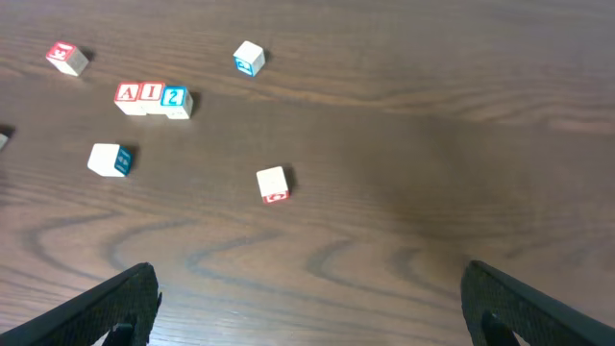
The side of the gripper that the plain white block near (270, 177) is on is the left.
The gap from the gripper tips to the picture block near (110, 161) is around 14 inches.
